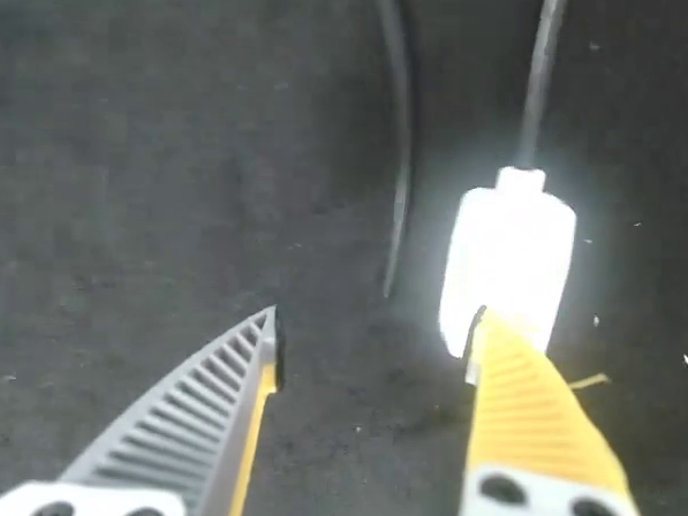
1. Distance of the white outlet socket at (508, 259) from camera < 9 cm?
No
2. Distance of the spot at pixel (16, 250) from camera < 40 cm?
Yes
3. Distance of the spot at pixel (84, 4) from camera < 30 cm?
Yes
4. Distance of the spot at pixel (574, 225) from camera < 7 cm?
No
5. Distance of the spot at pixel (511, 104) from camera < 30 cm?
Yes
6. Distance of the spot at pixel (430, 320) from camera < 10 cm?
No
